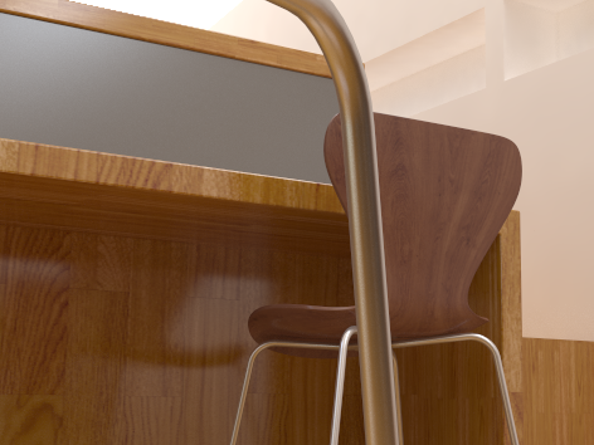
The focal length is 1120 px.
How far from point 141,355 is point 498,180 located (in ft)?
2.53

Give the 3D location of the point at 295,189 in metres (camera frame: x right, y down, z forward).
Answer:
(0.00, -0.05, 1.84)

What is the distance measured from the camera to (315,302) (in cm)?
235

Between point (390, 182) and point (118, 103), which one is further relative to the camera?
point (118, 103)

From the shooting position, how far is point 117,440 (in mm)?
2095

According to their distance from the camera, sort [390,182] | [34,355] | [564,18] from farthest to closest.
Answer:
[564,18]
[34,355]
[390,182]

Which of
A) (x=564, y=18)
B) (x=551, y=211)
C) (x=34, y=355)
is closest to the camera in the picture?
(x=34, y=355)

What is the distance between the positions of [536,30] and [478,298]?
153 centimetres

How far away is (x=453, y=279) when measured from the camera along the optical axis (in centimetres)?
179

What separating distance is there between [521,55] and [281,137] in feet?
3.92

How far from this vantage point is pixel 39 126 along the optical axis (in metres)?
2.16

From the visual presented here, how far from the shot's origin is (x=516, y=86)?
323cm

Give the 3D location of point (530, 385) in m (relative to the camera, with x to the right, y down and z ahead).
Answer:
(0.57, 0.39, 2.67)

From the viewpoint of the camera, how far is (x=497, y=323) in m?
2.03

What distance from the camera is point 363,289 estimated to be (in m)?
0.40

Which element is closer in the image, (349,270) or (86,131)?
(86,131)

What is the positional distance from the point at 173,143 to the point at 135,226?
31 cm

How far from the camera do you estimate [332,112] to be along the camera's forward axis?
2501 mm

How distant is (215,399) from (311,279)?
33 centimetres

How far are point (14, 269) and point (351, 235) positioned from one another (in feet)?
5.67

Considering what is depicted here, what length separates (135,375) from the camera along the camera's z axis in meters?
2.13

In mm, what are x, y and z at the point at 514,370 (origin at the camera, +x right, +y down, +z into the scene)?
(397, 270, 2018)

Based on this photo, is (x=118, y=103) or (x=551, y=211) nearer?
(x=118, y=103)
